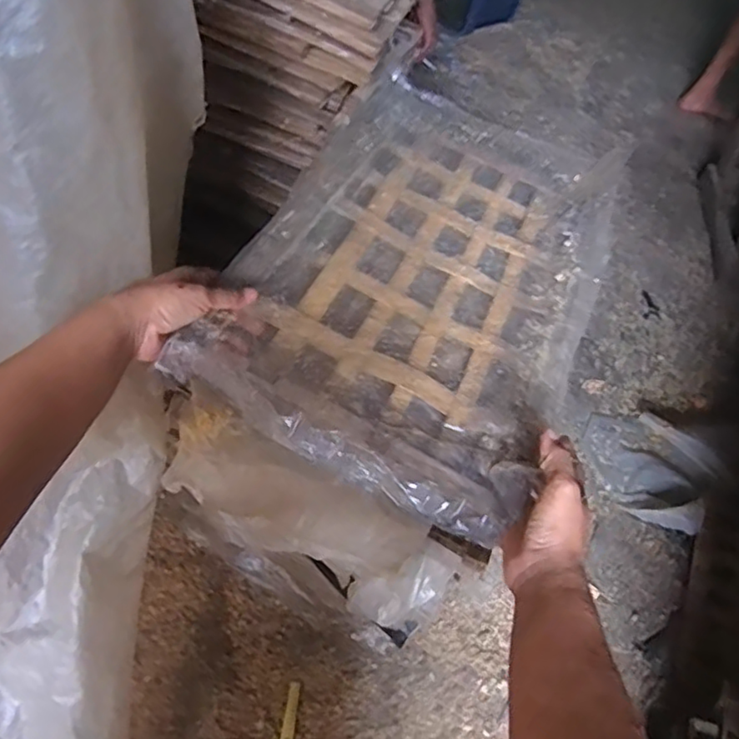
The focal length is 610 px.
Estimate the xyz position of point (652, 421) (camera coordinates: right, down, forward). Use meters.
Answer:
(0.609, 0.112, 1.316)

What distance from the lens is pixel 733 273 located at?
5.444 ft

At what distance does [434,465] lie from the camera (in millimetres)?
520

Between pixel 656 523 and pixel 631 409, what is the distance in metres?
0.281

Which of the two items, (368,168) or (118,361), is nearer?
(118,361)

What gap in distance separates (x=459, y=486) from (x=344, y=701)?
500 millimetres

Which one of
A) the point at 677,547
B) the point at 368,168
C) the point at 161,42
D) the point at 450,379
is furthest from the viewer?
the point at 677,547

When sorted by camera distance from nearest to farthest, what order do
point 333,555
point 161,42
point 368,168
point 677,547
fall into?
1. point 161,42
2. point 333,555
3. point 368,168
4. point 677,547

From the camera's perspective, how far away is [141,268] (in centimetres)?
50.8

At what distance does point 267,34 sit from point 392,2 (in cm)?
15.9

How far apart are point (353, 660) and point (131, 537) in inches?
16.17

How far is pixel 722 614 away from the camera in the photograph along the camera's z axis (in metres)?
0.995

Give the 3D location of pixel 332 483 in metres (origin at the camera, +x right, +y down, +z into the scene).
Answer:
(-0.033, 0.100, 0.539)

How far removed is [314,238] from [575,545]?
403 millimetres

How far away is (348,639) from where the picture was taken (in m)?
0.892

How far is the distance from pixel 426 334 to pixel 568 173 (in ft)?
1.192

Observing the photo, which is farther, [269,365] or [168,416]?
[168,416]

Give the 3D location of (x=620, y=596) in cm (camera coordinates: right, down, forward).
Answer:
(43.3, 39.2, 105.6)

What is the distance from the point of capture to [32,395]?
381 mm

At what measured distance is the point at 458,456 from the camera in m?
0.533

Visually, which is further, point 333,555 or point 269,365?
point 333,555

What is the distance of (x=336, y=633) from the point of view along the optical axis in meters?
0.893

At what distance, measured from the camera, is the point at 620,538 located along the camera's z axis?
113.0cm
